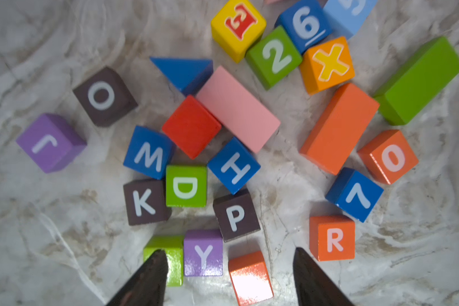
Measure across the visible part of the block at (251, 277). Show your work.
True span ≈ 2.9 cm
Edges: (232, 284), (268, 273)
Apparent span = √((268 − 232)² + (284 − 273)²) = 38 px
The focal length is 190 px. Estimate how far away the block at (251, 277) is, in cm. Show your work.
Distance = focal length × true span / apparent span = 190 × 2.9 / 38 = 14.5 cm
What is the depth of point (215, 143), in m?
0.153
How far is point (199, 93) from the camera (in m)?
0.135
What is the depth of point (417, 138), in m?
0.158
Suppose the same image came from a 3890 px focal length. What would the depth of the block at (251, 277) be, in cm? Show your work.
Distance = focal length × true span / apparent span = 3890 × 2.9 / 38 = 296.9 cm
